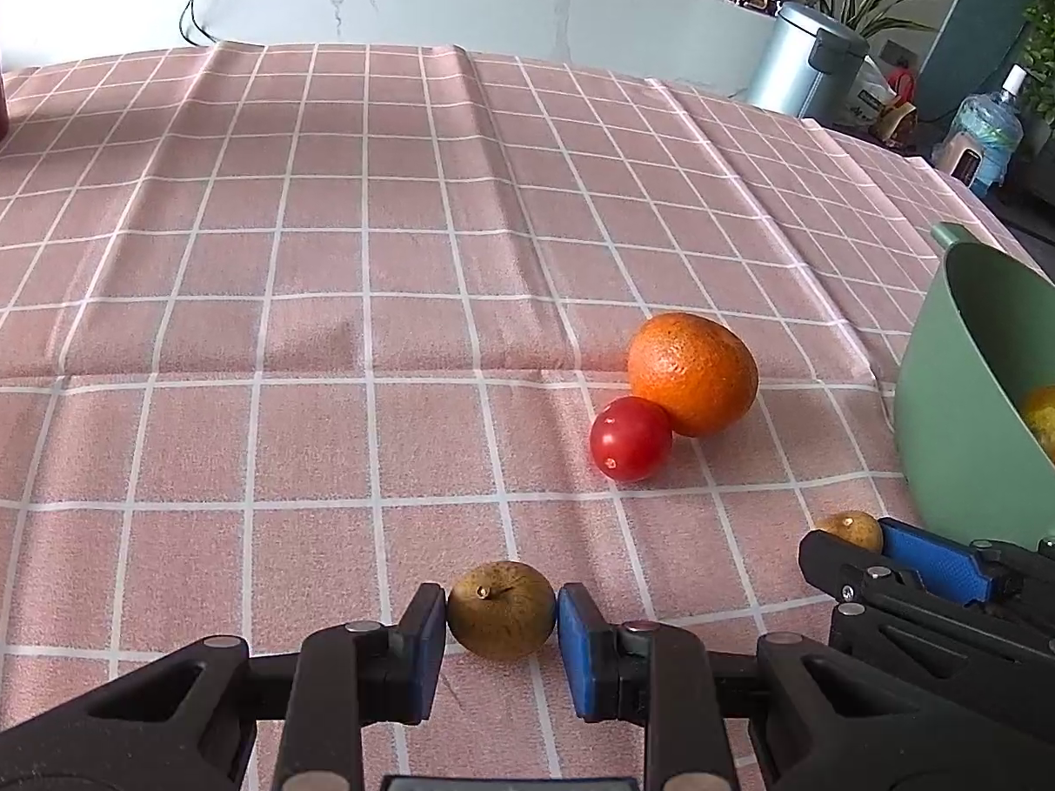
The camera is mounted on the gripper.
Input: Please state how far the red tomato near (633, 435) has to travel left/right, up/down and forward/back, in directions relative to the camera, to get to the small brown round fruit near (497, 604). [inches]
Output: left: 1.6 / down: 1.6 / back: 2.2
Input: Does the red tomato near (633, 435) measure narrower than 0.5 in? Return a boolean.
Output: false
